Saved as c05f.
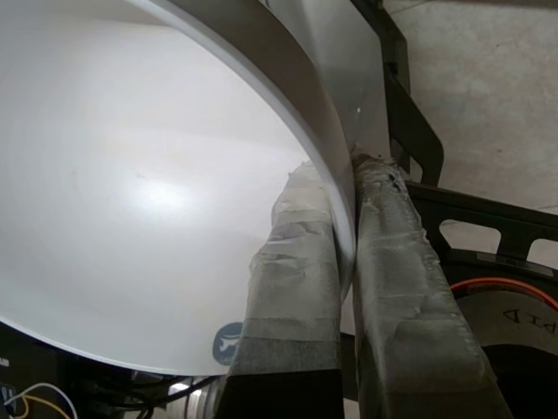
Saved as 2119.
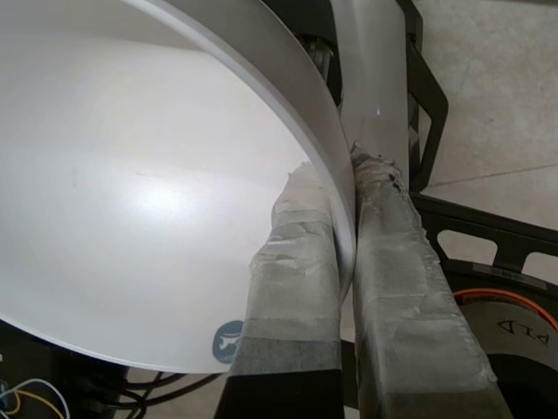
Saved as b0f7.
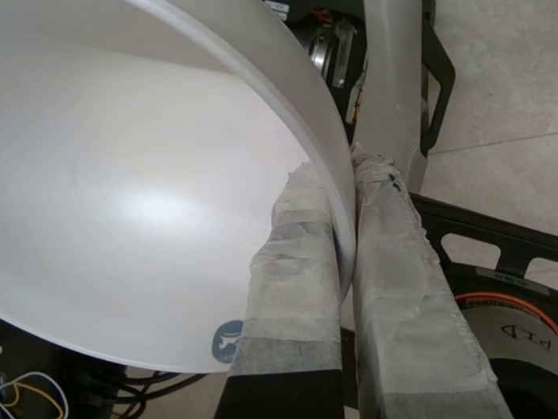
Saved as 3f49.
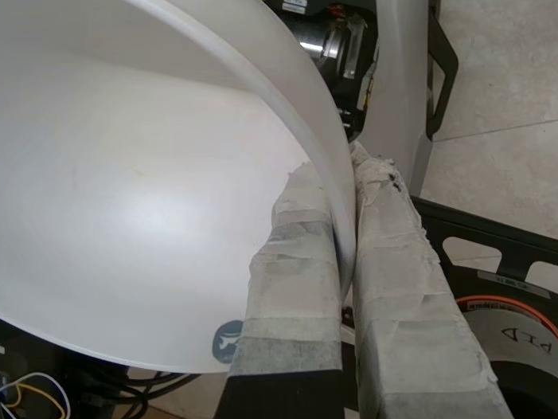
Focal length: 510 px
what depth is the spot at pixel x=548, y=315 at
28.8 cm.

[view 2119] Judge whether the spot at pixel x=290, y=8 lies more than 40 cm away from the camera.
Yes.

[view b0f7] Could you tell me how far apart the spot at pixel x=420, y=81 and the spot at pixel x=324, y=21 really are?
18.8 cm.

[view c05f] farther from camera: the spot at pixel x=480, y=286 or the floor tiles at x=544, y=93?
The floor tiles at x=544, y=93.

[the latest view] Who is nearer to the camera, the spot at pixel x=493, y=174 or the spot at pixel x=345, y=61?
The spot at pixel x=345, y=61.

